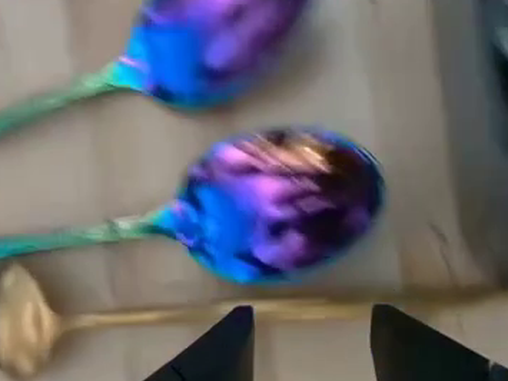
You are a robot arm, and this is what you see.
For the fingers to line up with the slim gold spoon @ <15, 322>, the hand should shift 9 centimetres left.
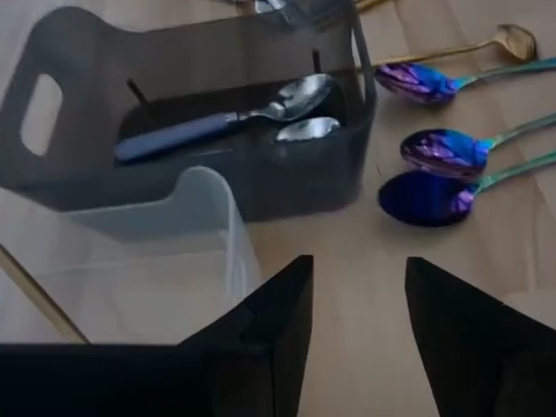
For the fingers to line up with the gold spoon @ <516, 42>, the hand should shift 13 centimetres right.
